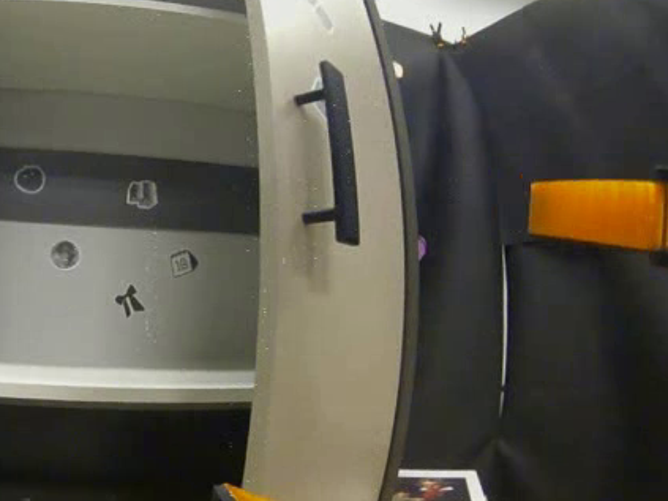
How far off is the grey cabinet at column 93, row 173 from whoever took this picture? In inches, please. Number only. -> 24.4
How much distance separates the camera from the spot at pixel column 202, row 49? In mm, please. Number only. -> 569
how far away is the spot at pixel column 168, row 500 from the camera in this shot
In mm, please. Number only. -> 525
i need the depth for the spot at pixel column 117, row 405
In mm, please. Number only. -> 566
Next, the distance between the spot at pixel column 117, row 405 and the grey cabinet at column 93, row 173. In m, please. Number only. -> 0.358
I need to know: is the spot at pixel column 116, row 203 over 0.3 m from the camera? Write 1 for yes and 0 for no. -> 1
